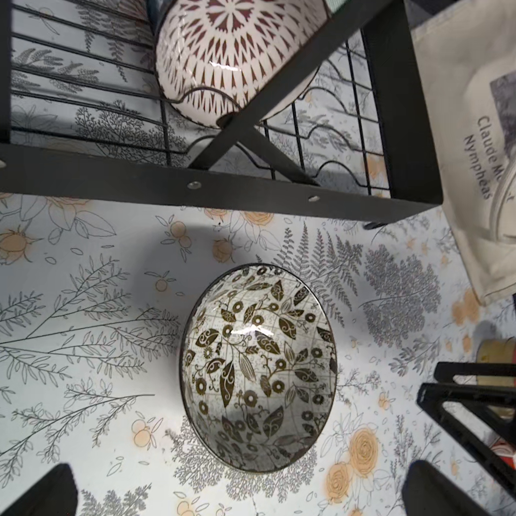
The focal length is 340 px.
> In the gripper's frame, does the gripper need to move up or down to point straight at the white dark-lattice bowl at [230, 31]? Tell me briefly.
Move up.
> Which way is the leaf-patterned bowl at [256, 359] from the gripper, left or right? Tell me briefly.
Confirmed: right.
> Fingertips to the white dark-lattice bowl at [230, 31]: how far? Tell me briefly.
That's about 10.6in.
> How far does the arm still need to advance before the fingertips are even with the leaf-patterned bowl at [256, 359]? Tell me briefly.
Looks like 5.6in.
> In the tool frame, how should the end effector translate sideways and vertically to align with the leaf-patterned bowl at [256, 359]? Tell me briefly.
Go 0.6in right and 2.9in down.
